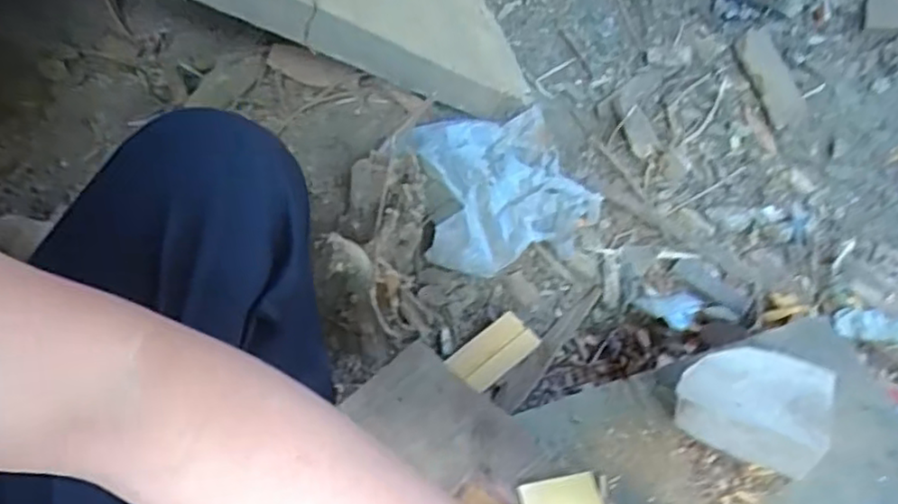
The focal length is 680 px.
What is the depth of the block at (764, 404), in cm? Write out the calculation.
Endpoints: (677, 381), (831, 438)
Actual size ≈ 13.0 cm
Apparent size = √((831 - 677)² + (438 - 381)²) = 164 px
Distance = focal length · actual size / apparent size = 680 · 13.0 / 164 = 53.9 cm
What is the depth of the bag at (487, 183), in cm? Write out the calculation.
Endpoints: (425, 252), (601, 208)
Actual size ≈ 22.0 cm
Apparent size = √((601 - 425)² + (252 - 208)²) = 181 px
Distance = focal length · actual size / apparent size = 680 · 22.0 / 181 = 82.7 cm
